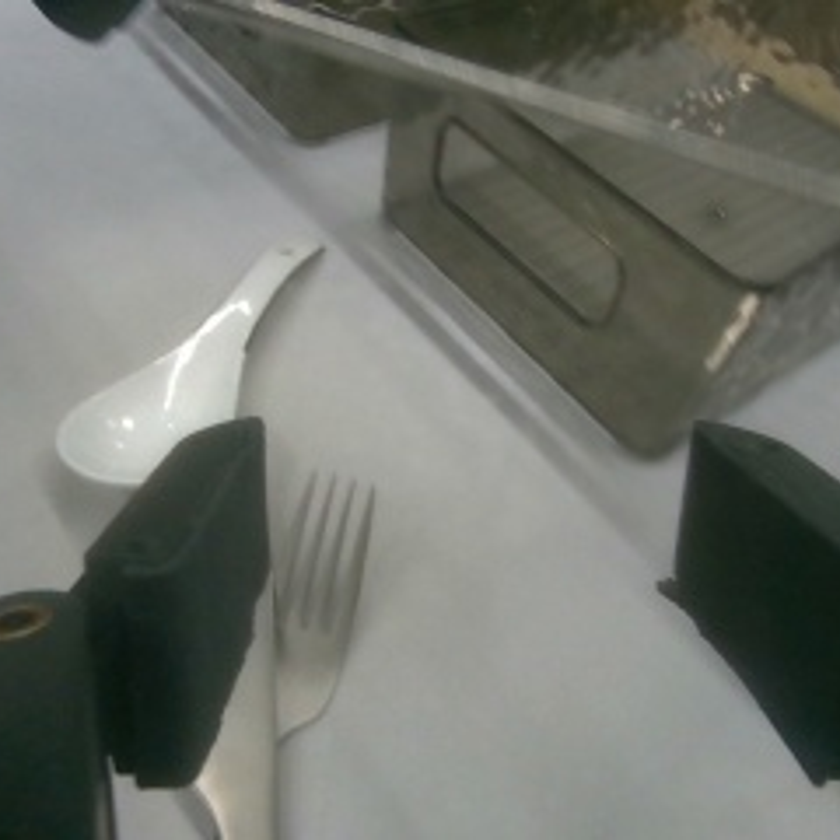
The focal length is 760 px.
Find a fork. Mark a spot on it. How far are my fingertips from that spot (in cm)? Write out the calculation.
Where the fingertips would meet: at (465, 465), depth ≈ 11.2 cm
Fork: at (320, 561), depth ≈ 21.0 cm
Ahead = object depth − fingertip depth = 21.0 − 11.2 = 9.8 cm
Right of the fingertips ≈ -3.2 cm
Down from the fingertips ≈ 3.2 cm
Distance = √(ahead² + right² + down²) = √(9.8² + (-3.2)² + 3.2²) = 10.8 cm
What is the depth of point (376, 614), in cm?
20.3
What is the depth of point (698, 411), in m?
0.23
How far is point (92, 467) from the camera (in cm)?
20.7
